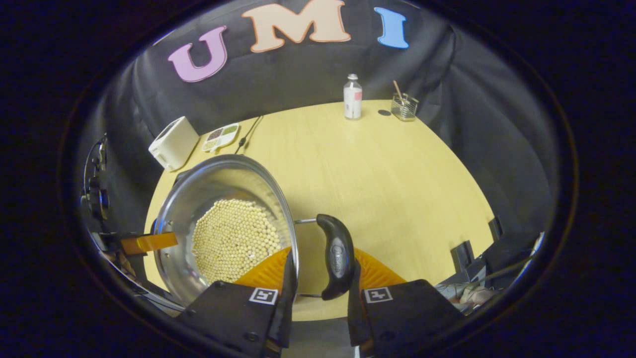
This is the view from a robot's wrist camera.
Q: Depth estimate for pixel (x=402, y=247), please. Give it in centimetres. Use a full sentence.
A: From the lens, pixel (x=402, y=247) is about 20.7 centimetres away.
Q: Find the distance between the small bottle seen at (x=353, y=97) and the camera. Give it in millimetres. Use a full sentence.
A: The range from the camera to the small bottle seen at (x=353, y=97) is 373 millimetres.
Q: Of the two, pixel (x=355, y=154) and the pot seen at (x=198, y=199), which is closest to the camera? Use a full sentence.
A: In this photo, of pixel (x=355, y=154) and the pot seen at (x=198, y=199), the one closer to the camera is the pot seen at (x=198, y=199).
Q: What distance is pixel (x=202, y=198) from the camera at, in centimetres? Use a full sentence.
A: In this image, the depth of pixel (x=202, y=198) is roughly 19.5 centimetres.
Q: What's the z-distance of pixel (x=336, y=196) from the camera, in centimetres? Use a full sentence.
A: From the lens, pixel (x=336, y=196) is about 27.8 centimetres away.
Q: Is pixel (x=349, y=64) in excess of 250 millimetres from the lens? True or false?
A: true
